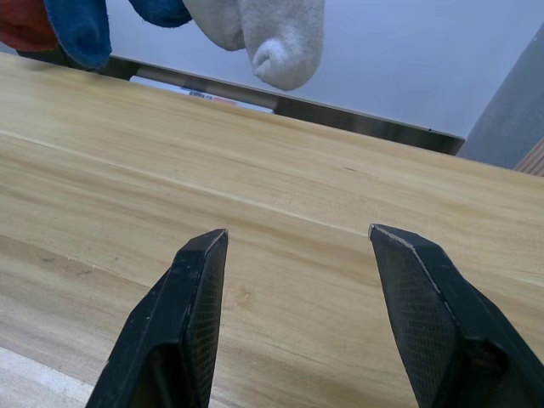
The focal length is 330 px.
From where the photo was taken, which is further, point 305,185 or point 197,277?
point 305,185

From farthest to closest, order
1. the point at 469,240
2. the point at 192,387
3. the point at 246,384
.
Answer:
the point at 469,240 → the point at 246,384 → the point at 192,387

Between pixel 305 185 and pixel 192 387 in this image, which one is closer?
pixel 192 387

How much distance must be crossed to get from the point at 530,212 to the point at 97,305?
292 millimetres

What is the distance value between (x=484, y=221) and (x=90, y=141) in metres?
0.300

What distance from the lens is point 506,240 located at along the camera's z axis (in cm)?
22.4

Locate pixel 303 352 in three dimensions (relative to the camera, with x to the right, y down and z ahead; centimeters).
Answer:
(1.6, 7.5, 16.8)

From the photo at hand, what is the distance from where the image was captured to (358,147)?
26.5 cm

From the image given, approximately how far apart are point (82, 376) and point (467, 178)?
0.278 m

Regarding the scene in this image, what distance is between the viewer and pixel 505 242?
22.3 centimetres

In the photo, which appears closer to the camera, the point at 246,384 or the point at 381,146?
the point at 246,384

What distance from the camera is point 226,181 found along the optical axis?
0.240 metres

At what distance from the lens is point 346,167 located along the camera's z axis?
0.251m

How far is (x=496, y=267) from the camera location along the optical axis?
21.1cm

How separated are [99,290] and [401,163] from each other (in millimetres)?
224

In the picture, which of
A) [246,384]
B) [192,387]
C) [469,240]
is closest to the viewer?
[192,387]

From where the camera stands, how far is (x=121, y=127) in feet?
0.901

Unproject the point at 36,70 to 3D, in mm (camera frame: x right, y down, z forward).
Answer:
(-229, -129, 322)

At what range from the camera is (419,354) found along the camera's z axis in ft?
0.231

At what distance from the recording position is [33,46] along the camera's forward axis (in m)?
0.334

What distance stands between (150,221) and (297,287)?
0.341 feet

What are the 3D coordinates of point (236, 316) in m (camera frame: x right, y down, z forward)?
(-0.019, 0.061, 0.179)
